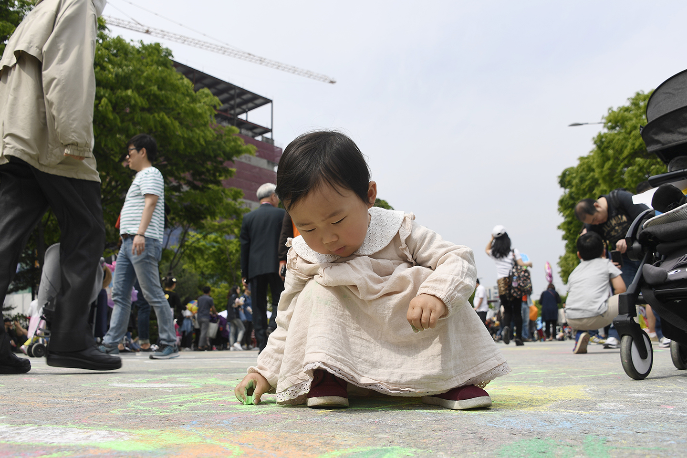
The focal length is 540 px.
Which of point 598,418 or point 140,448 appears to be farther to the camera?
point 598,418

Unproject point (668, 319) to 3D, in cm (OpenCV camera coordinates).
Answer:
(162, 45, 270)

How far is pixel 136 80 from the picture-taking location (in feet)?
46.0

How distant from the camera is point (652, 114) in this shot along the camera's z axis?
138 inches

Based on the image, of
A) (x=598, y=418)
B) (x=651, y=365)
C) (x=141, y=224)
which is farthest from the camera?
(x=141, y=224)

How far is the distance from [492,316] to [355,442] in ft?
126

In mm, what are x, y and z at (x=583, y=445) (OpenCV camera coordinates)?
(511, 460, 1153)

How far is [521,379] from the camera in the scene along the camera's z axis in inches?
121

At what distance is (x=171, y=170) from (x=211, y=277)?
2189 centimetres

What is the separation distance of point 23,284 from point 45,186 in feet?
57.3

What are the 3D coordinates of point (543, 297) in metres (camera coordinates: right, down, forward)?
(5.85, 2.01, 15.89)

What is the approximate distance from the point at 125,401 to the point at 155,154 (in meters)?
4.06

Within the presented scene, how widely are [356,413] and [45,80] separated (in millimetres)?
2869

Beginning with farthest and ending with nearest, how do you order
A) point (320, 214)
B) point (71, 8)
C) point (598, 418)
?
point (71, 8) → point (320, 214) → point (598, 418)

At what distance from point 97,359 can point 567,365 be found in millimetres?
3322

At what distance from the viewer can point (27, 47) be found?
3.33m

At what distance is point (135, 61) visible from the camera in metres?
14.4

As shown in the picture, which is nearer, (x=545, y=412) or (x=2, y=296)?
(x=545, y=412)

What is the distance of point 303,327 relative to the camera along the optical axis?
1.97m

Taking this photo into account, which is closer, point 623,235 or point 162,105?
point 623,235

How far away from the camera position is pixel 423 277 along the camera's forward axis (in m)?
1.95

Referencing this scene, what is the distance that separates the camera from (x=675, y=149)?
340cm

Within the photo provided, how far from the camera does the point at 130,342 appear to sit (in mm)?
10945
